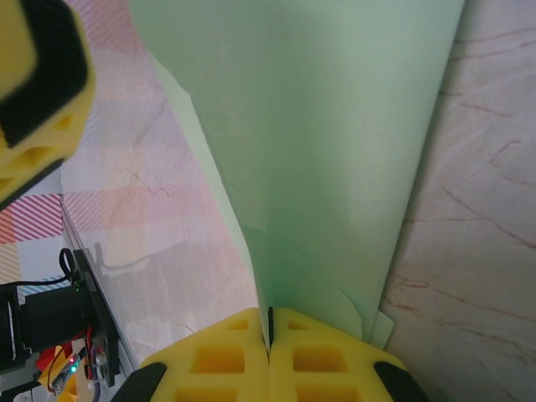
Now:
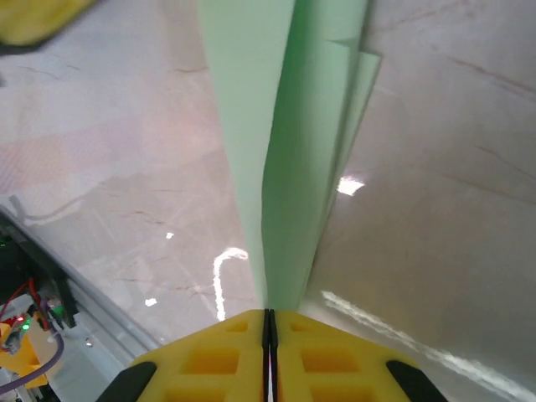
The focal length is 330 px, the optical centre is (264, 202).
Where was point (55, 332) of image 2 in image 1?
[96, 380]
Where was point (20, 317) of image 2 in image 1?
[72, 358]
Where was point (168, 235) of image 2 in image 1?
hidden
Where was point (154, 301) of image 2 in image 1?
hidden
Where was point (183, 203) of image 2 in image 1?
hidden
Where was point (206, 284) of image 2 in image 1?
out of view
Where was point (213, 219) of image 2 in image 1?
hidden
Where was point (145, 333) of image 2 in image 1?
out of view
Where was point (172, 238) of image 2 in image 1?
hidden
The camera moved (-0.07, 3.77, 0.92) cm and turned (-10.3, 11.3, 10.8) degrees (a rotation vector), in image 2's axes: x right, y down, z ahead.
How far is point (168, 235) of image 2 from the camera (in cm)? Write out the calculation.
In image 1: hidden, so can't triangulate
Estimated depth: about 14.3 cm
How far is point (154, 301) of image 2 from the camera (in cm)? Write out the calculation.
In image 1: hidden, so can't triangulate
Estimated depth: about 18.1 cm
